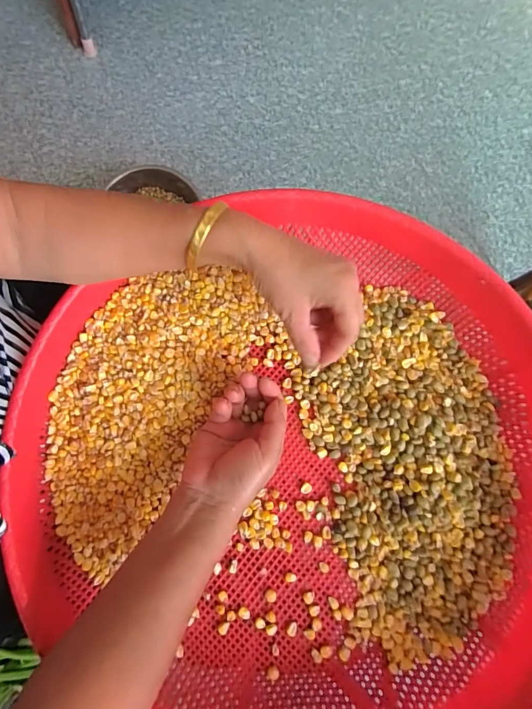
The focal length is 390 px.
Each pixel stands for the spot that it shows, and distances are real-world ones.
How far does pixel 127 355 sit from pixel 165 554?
6.80 inches

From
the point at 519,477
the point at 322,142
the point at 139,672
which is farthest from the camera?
the point at 322,142

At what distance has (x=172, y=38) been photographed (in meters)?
0.880

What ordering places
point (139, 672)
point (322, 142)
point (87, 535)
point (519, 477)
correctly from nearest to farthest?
point (139, 672) → point (87, 535) → point (519, 477) → point (322, 142)

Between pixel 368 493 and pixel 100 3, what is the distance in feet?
3.951

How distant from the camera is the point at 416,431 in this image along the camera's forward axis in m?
0.377

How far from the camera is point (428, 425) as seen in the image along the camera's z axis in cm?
38.0

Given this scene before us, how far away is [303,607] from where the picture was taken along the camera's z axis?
358 mm

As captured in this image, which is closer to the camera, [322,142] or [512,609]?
[512,609]

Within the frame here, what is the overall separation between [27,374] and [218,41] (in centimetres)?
97.7

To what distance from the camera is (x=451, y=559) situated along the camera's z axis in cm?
36.9

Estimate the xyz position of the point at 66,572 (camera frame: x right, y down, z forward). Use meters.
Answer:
(-0.181, 0.193, 0.328)

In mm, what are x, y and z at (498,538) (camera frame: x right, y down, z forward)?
(196, 160, 376)

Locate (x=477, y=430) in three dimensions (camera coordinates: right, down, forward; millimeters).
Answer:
(188, 70, 393)

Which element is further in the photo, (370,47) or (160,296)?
(370,47)

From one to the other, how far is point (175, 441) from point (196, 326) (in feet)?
0.363

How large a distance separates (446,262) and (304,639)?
0.358 meters

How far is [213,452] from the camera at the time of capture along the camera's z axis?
1.080ft

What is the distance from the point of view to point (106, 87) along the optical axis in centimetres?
83.4

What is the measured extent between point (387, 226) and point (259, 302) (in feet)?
0.452

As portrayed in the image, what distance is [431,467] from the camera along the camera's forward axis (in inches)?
14.72

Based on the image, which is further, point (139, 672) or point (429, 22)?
point (429, 22)

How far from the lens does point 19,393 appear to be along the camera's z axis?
305mm
